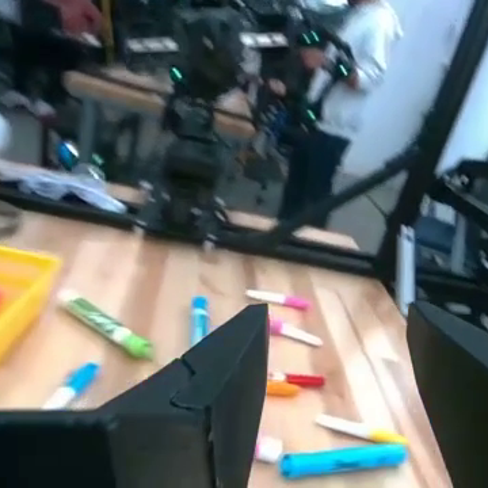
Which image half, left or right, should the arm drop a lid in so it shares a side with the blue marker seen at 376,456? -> right
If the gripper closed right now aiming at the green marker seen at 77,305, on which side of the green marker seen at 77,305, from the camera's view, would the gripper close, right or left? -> right
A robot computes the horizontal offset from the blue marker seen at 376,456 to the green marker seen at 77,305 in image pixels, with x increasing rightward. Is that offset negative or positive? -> negative
